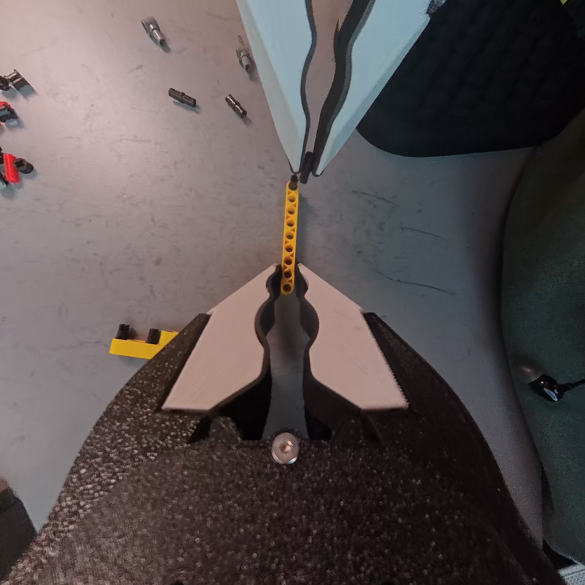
Input: Tell me the distance between the camera and the scuffed grey table located at column 126, row 221.
Output: 148 millimetres.
Input: Which is at a greater distance from the camera, the point at column 477, row 184 or the point at column 558, row 470?
Output: The point at column 477, row 184 is farther.
Input: Not the pixel distance, the real one: how far is the scuffed grey table located at column 126, row 221 from the small black plastic pin located at column 306, row 166?
Output: 111 millimetres or so.
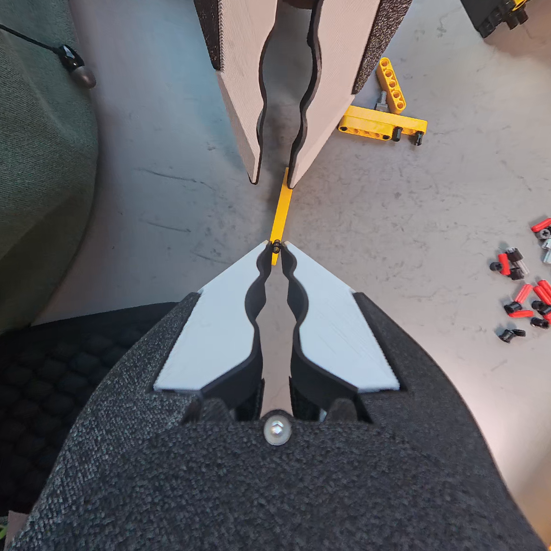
Input: Tell me the distance between the camera and the point at column 103, row 259.
Output: 186 millimetres.
Input: Which is at a greater distance from the camera, the point at column 325, row 31 or the point at column 57, row 256?
Output: The point at column 57, row 256 is farther.
Input: Not the pixel distance, the real one: how far is the point at column 13, row 410 from the point at column 170, row 45?
Output: 274 millimetres or so.
